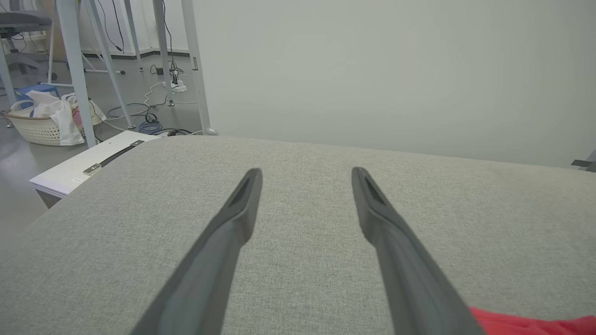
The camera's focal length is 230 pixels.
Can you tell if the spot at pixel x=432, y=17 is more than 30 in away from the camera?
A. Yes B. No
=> B
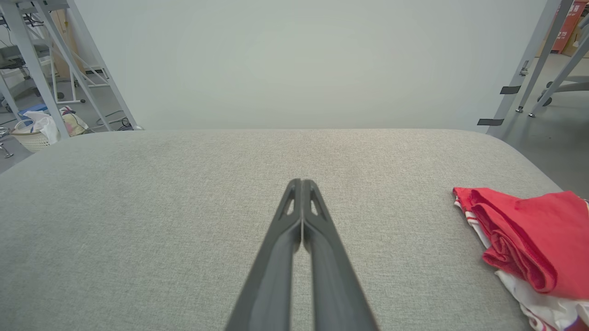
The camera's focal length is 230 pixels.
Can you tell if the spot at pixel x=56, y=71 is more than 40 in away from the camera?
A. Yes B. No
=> A
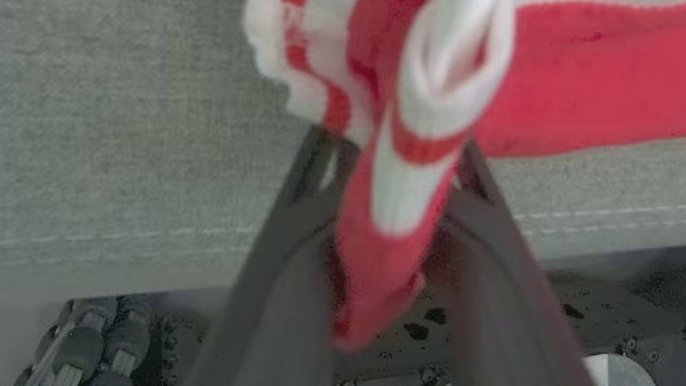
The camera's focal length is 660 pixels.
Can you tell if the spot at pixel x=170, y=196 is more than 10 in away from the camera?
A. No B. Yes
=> A
